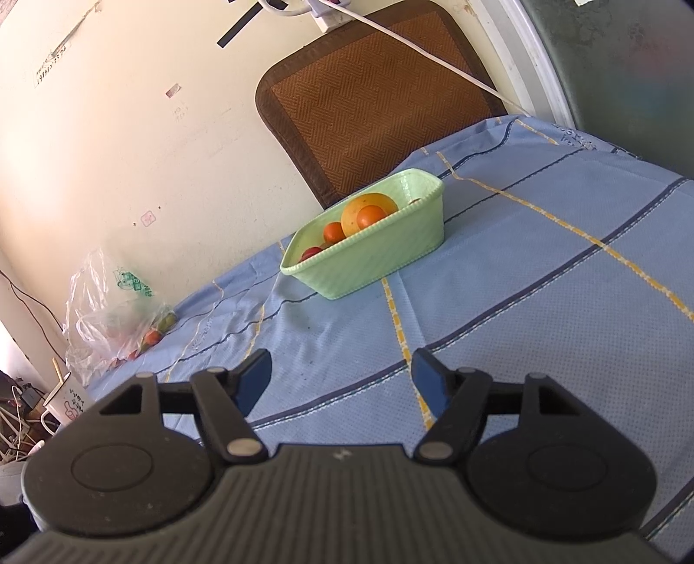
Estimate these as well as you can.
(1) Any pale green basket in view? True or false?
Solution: true
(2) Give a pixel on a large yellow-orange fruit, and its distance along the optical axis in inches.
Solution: (351, 215), 12.8in
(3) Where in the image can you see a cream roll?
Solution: not in frame
